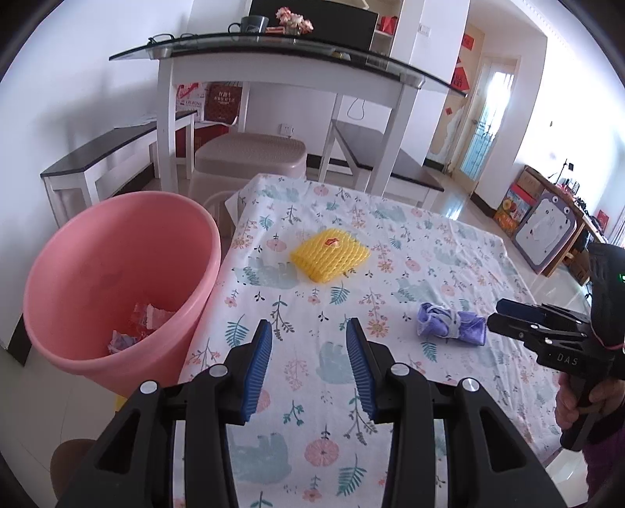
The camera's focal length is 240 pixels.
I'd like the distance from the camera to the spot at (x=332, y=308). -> 22.0 cm
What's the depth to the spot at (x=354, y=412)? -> 15.0 cm
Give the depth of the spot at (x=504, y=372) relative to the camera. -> 18.8 cm
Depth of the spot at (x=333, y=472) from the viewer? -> 11.3 cm
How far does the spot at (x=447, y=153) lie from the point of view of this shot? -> 269.8 cm
